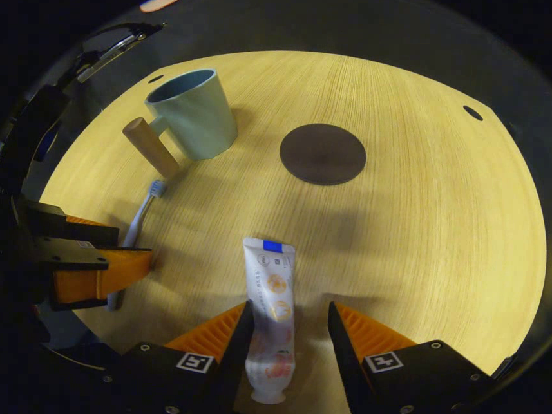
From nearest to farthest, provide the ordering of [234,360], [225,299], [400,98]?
[234,360] < [225,299] < [400,98]

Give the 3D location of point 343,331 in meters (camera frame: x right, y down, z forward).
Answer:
(0.038, 0.081, 0.094)

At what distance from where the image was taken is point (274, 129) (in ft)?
0.717

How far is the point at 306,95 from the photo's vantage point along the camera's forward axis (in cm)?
25.3

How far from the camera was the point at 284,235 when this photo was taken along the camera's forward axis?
6.30 inches

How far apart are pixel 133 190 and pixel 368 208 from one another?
0.826 ft

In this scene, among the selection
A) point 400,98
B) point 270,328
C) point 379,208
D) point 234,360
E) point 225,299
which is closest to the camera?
point 234,360

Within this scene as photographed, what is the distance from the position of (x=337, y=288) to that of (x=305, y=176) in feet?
0.362

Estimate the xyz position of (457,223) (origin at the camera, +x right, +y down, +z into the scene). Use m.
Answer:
(0.181, 0.014, 0.146)

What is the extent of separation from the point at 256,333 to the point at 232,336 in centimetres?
3.7

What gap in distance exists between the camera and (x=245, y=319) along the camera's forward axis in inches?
4.42

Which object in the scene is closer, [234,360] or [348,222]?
[234,360]

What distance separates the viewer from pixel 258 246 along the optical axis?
0.143m

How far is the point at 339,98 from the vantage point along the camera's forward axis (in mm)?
247

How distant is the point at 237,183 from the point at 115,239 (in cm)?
15.0

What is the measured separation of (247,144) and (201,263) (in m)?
0.143

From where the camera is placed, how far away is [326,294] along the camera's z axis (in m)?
0.135

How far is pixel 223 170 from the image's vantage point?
19.7 cm

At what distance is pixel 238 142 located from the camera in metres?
0.214

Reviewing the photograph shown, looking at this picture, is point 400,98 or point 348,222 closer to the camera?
point 348,222

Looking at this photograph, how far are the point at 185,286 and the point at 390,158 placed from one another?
0.239 metres

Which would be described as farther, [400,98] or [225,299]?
[400,98]

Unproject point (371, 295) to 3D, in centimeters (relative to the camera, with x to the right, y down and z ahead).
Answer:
(7.2, 7.5, 13.0)
